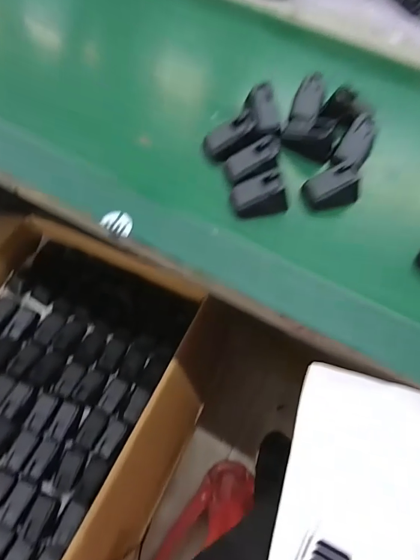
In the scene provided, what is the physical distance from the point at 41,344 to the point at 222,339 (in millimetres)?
357

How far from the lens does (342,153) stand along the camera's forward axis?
1.487 ft

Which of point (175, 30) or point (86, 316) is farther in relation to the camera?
point (175, 30)

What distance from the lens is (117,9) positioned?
3.784ft

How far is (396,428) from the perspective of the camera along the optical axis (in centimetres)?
37.5

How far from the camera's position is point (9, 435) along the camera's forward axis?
637 millimetres

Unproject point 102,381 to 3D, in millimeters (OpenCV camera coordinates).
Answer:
(-203, 193, 699)

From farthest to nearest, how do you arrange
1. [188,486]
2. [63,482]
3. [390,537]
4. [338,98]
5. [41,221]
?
[188,486] > [41,221] > [63,482] > [338,98] > [390,537]

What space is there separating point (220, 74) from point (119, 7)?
389 millimetres

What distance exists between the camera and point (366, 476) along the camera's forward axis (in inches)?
14.45

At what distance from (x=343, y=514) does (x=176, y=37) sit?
1.440 metres

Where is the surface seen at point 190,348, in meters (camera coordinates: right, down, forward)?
(-0.039, 0.142, 0.762)

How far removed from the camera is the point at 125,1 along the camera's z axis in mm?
1135

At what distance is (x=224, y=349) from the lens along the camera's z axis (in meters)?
0.798

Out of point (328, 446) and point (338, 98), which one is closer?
point (328, 446)

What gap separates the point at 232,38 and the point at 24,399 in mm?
1235

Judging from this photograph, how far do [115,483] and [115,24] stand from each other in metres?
1.278

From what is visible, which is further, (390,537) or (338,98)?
(338,98)

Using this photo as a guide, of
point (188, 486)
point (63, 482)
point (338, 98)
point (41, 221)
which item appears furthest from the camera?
point (188, 486)

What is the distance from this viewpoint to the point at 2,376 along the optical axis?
68.1 cm

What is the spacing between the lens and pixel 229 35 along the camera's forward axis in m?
1.214

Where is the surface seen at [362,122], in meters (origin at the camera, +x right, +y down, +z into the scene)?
(0.195, -0.202, 0.450)

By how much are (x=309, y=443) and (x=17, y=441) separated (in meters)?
0.514
